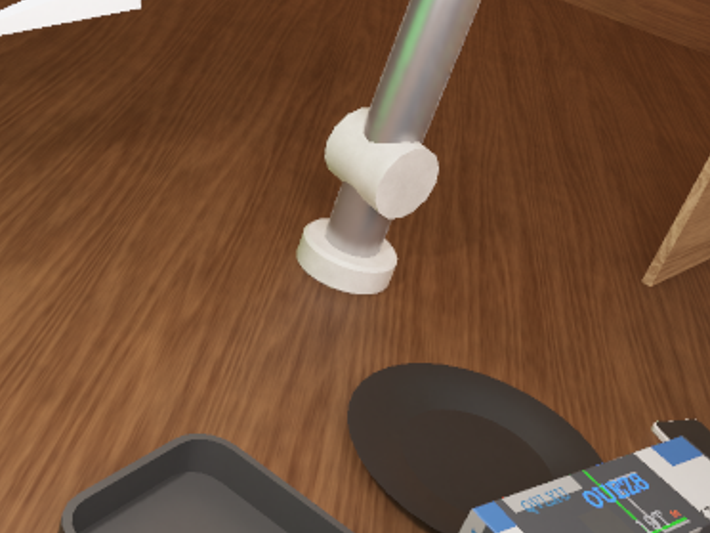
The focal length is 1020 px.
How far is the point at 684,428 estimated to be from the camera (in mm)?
1033

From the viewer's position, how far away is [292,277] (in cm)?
105.6

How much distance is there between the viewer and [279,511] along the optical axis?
0.729 meters

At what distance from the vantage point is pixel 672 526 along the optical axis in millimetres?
600

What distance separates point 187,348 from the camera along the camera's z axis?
2.921 feet

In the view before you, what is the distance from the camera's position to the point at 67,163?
1.111 metres
